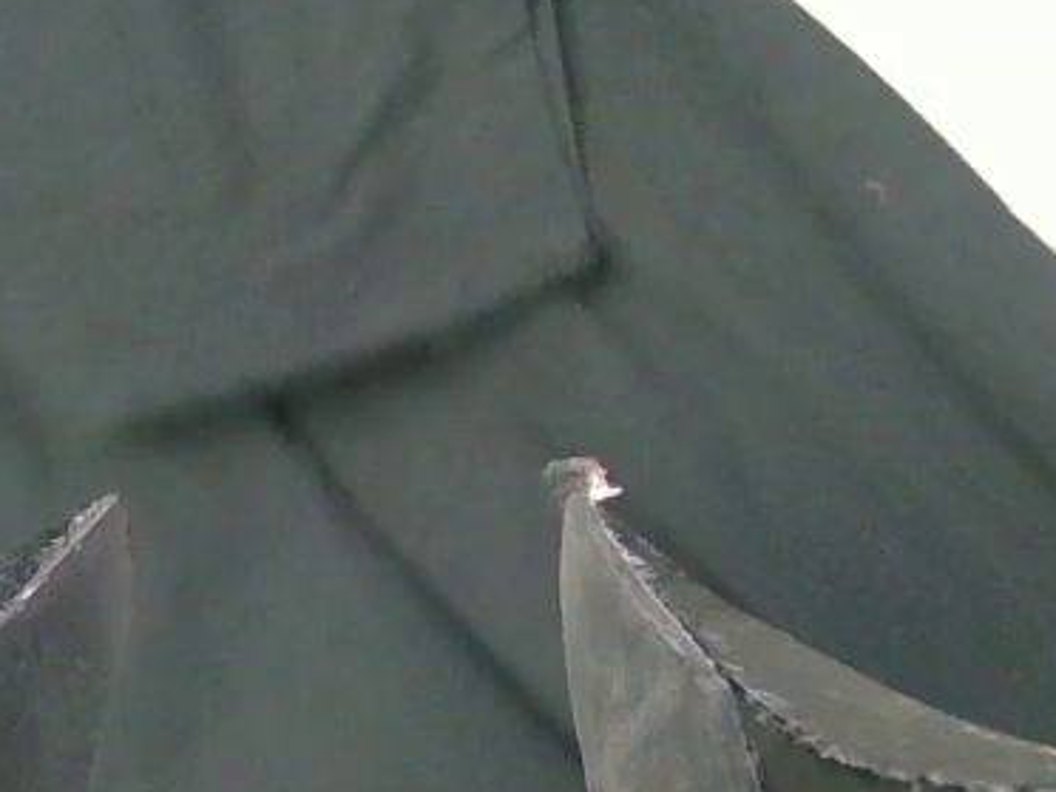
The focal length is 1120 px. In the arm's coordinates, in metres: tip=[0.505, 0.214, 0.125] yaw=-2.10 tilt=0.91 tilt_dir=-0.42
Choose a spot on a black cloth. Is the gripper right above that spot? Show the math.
Black cloth: pixel (228, 123)
Going straight down, the gripper lands at: (426, 482)
Gap right in the picture ≈ -0.045 m
Gap up in the picture ≈ 0.081 m
Picture right, in the arm's axes = (cos(yaw), sin(yaw)) = (cos(-2.10), sin(-2.10)) = (-0.505, -0.863)
Picture up, in the arm's axes = (-sin(yaw), cos(yaw)) = (0.863, -0.505)
Move = gap right × picture right + gap up × picture up = -0.045 × (-0.505, -0.863) + 0.081 × (0.863, -0.505) = (0.093, -0.002) m
New position = tip + move = (0.505, 0.214) + (0.093, -0.002) = (0.598, 0.212) m
Distance to move = √(0.093² + (-0.002)²) = 0.093 m
Lined up (within 0.02 m)? 0.093 ≥ 0.02, so no
